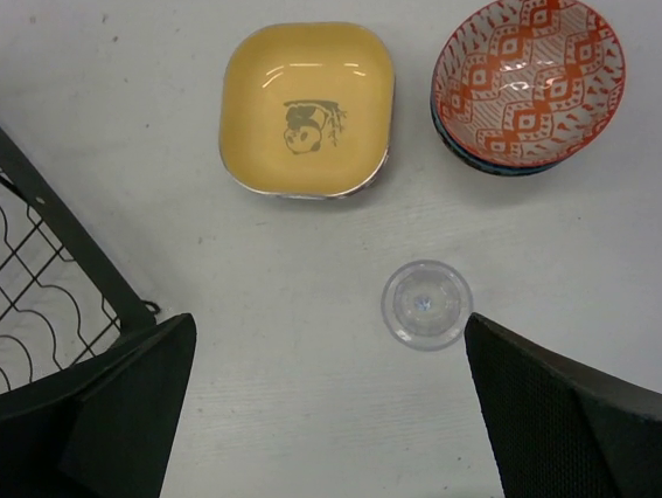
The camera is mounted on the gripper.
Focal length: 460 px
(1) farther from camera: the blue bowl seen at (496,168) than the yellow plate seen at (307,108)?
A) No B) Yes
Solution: A
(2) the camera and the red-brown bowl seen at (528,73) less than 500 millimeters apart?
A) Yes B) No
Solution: A
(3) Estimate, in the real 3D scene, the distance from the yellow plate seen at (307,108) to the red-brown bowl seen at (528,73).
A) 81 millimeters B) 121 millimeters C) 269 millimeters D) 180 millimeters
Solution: D
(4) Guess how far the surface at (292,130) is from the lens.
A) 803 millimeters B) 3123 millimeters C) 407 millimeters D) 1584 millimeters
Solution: C
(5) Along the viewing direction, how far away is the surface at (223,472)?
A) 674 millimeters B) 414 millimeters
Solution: B
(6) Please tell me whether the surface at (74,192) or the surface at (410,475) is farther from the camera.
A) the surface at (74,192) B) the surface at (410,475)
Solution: A
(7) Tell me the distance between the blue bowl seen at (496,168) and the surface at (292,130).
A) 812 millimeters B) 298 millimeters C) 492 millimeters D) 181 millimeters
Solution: D
